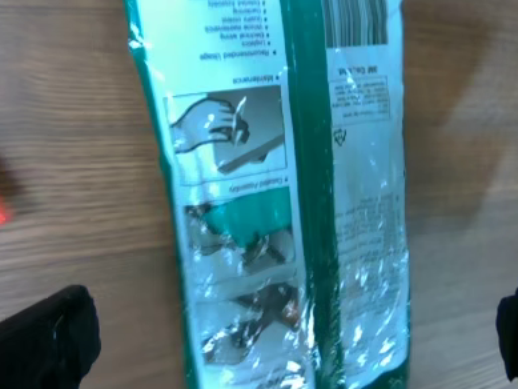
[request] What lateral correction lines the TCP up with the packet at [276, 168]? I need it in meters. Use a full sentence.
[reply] In the left-right direction, the packet at [276, 168] is displaced from the claw by 0.012 m left.
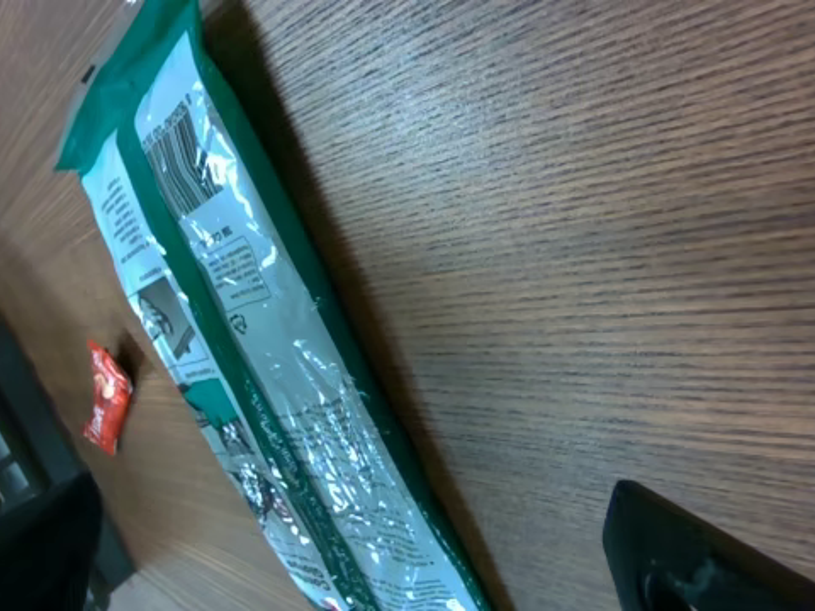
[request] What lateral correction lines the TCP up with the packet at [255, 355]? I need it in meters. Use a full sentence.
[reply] In the left-right direction, the packet at [255, 355] is displaced from the claw by 0.037 m left.
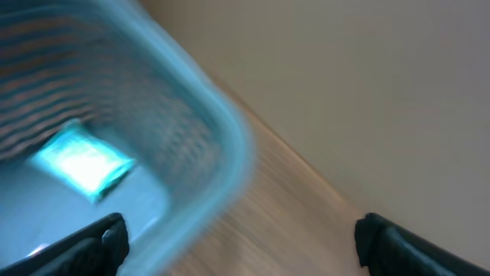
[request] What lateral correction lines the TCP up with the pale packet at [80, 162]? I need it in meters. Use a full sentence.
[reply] In the left-right direction, the pale packet at [80, 162] is displaced from the claw by 0.254 m left.
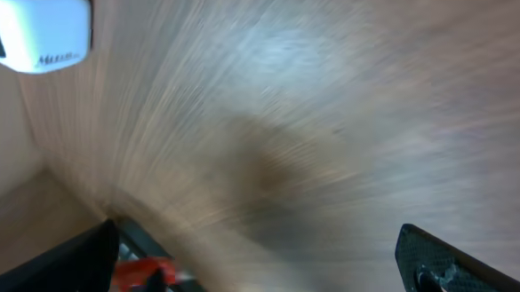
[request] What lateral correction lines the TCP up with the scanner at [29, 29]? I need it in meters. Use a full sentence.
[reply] In the left-right direction, the scanner at [29, 29] is displaced from the claw by 0.172 m left.
